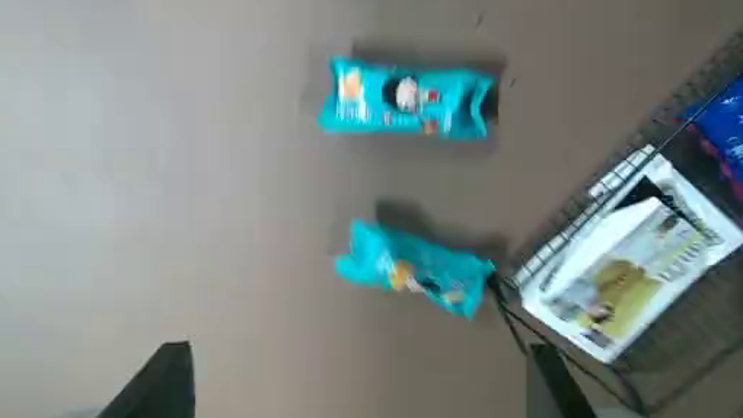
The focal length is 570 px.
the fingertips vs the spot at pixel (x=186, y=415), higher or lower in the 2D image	Higher.
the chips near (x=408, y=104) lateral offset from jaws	Right: 0.017 m.
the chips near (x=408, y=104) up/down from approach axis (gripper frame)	Up: 0.058 m.
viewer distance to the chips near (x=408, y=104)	0.415 m.
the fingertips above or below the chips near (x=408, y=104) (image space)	Below.
